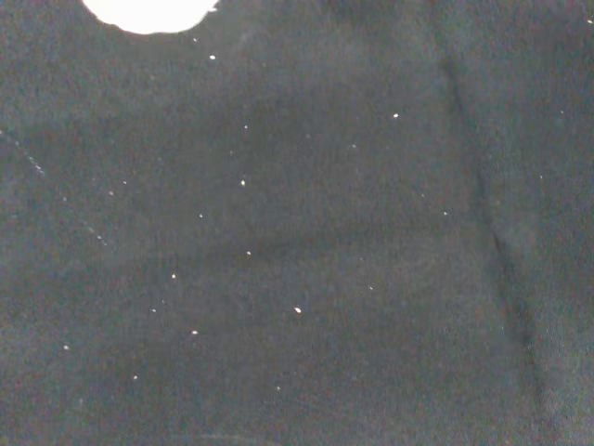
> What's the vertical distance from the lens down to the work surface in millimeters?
193
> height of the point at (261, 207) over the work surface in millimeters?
0
